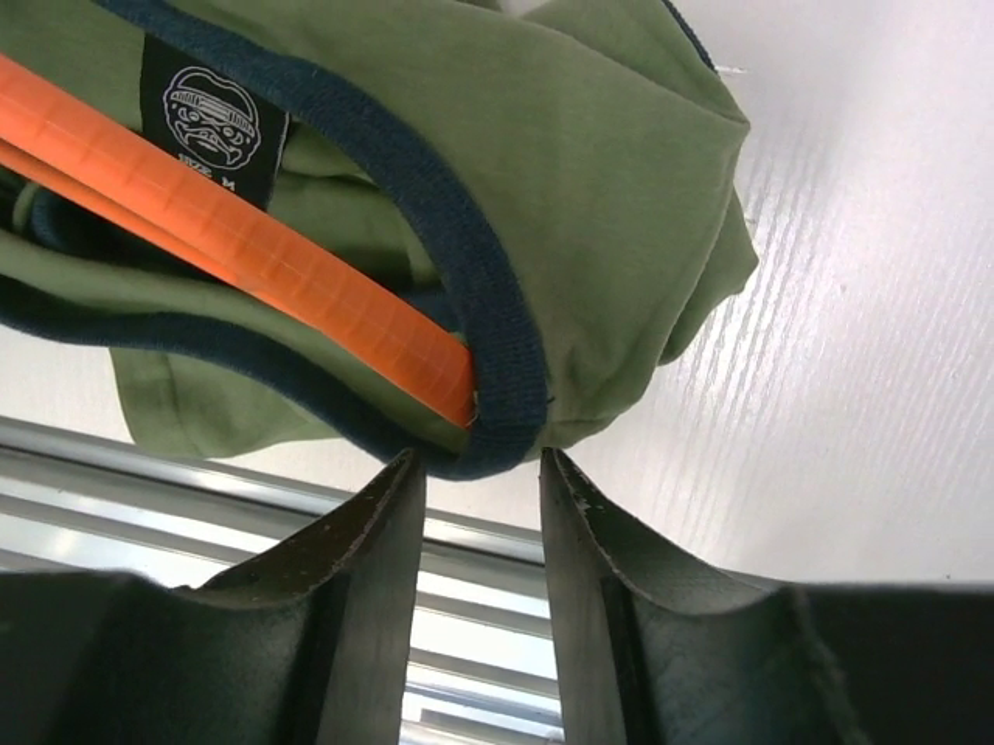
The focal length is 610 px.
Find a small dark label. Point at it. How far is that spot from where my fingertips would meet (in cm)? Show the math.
Where the fingertips would meet: at (481, 460), depth ≈ 14.9 cm
Small dark label: at (202, 117), depth ≈ 16.0 cm
Forward = object depth - fingertip depth = 16.0 - 14.9 = 1.1 cm
Right of the fingertips ≈ -7.4 cm
Down from the fingertips ≈ -8.9 cm
Total distance = √(forward² + right² + down²) = √(1.1² + (-7.4)² + (-8.9)²) = 11.6 cm
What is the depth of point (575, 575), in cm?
9.8
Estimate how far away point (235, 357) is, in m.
0.19
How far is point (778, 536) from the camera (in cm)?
23.0
